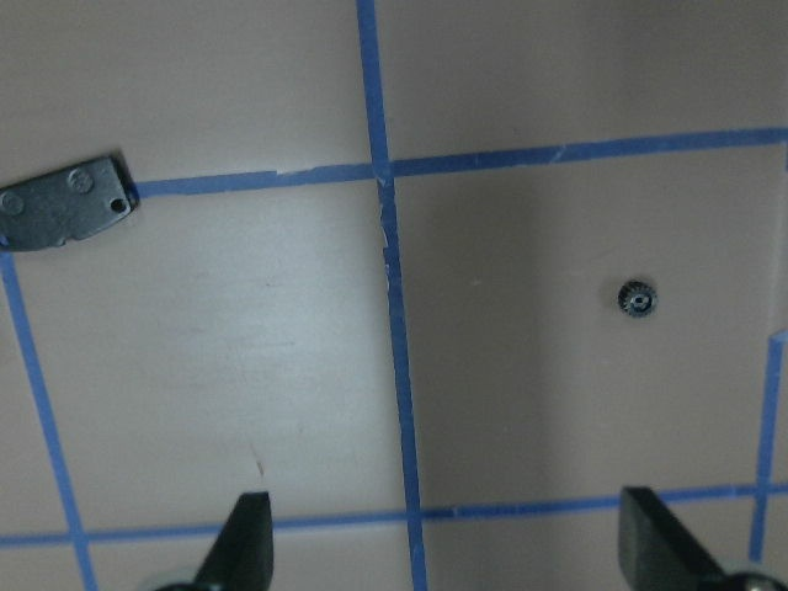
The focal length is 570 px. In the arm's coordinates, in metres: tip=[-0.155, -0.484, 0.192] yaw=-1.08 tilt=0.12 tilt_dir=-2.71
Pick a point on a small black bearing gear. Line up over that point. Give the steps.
Small black bearing gear: pixel (635, 296)
Where the gripper would land: (420, 311)
Offset right in the picture ≈ 0.132 m
Offset up in the picture ≈ 0.009 m
Picture right, in the arm's axes = (cos(yaw), sin(yaw)) = (cos(-1.08), sin(-1.08)) = (0.471, -0.882)
Picture up, in the arm's axes = (-sin(yaw), cos(yaw)) = (0.882, 0.471)
Move = offset right × picture right + offset up × picture up = 0.132 × (0.471, -0.882) + 0.009 × (0.882, 0.471) = (0.070, -0.112) m
Target = tip + move = (-0.155, -0.484) + (0.070, -0.112) = (-0.085, -0.596) m
Distance to move = √(0.070² + (-0.112)²) = 0.132 m
Lined up before the move (within 0.02 m)? 0.132 ≥ 0.02, so no
